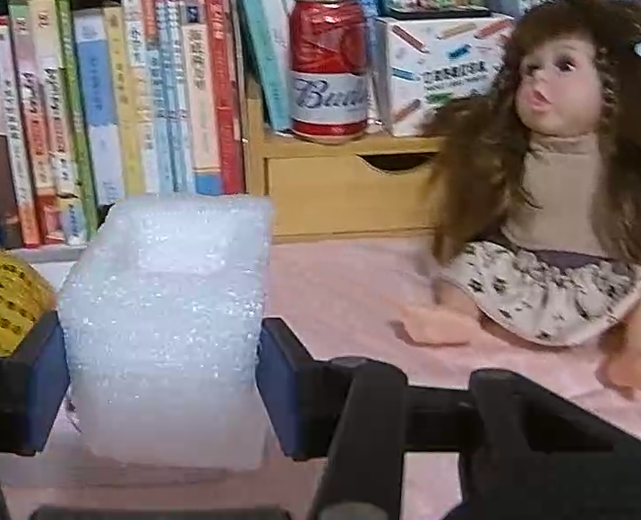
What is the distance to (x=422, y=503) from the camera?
0.942 ft

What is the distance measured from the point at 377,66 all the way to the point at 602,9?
0.690 feet

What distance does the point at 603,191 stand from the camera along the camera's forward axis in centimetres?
40.3

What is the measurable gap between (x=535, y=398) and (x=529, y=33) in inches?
15.32

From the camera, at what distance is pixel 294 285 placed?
49.3cm

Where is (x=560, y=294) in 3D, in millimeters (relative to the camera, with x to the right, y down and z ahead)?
(158, 26, 416)

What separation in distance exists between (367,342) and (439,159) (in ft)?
0.66

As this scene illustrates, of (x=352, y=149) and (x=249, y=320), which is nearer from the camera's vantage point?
(x=249, y=320)

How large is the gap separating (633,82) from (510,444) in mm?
379

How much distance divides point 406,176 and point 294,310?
169 mm

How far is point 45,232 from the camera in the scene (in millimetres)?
567

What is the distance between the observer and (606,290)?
0.40 m

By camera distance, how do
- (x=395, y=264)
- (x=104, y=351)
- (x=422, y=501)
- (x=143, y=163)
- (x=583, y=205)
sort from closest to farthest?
(x=104, y=351), (x=422, y=501), (x=583, y=205), (x=395, y=264), (x=143, y=163)

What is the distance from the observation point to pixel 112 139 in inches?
21.98

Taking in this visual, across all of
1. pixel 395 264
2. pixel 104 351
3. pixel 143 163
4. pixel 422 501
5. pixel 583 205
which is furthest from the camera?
pixel 143 163

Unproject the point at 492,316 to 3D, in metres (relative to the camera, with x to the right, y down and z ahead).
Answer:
(0.109, 0.037, 0.410)

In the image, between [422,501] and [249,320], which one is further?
[422,501]

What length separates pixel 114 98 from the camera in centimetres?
54.3

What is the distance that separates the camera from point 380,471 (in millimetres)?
73

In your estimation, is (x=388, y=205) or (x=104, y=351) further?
(x=388, y=205)

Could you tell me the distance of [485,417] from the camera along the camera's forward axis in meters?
0.09

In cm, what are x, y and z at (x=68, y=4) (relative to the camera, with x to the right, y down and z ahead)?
(-20.4, -21.2, 49.5)

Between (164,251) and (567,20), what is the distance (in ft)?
1.17
